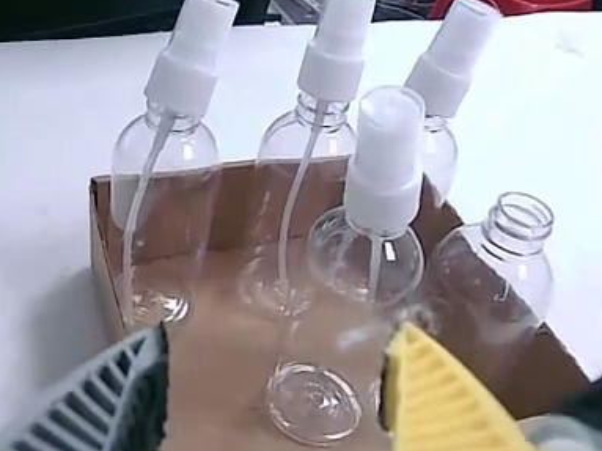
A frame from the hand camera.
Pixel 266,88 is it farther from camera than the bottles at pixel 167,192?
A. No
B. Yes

B.

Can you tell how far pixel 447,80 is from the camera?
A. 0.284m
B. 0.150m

A.

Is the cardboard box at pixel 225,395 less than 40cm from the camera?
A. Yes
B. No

A.

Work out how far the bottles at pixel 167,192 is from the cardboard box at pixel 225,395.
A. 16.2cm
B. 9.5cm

B.

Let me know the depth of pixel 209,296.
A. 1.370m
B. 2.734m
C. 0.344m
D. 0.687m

C.

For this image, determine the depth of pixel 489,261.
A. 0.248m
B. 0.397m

A.

